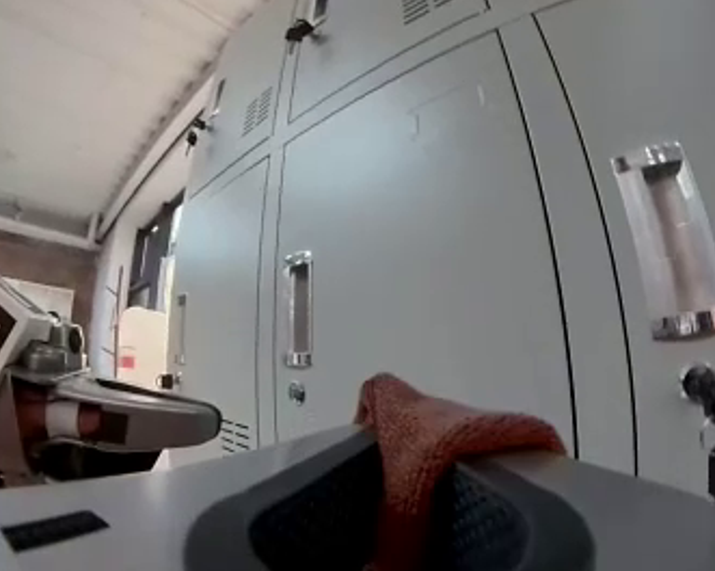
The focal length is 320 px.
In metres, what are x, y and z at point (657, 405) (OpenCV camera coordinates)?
(0.149, 0.065, 0.121)

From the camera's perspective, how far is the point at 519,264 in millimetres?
180

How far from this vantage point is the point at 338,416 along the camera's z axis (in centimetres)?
25.9

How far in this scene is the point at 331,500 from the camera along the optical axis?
0.265 ft

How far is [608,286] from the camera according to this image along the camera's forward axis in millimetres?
145

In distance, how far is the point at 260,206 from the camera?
15.02 inches

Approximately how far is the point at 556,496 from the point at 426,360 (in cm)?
15.9

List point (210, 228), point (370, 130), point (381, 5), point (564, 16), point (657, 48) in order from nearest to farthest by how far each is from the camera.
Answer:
1. point (657, 48)
2. point (564, 16)
3. point (370, 130)
4. point (381, 5)
5. point (210, 228)

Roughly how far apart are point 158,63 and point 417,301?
2499 mm

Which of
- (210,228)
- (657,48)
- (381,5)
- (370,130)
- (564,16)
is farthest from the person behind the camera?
(210,228)

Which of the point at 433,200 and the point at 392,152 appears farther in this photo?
the point at 392,152

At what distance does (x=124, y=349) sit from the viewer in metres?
1.388

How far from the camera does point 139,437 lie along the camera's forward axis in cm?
17.4

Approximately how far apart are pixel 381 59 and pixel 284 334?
0.290 meters

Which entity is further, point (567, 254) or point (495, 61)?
point (495, 61)

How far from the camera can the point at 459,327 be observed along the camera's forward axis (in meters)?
0.202

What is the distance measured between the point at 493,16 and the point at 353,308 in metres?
0.274

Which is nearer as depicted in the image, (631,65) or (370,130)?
(631,65)

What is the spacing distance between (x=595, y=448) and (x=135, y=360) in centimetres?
168.8

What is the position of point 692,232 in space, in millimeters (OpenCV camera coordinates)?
(172, -25, 116)

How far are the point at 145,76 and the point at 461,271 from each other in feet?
8.647

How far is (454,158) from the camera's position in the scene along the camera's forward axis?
21.8 centimetres

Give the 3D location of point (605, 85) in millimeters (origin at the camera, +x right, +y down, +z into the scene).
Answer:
(155, -126, 149)
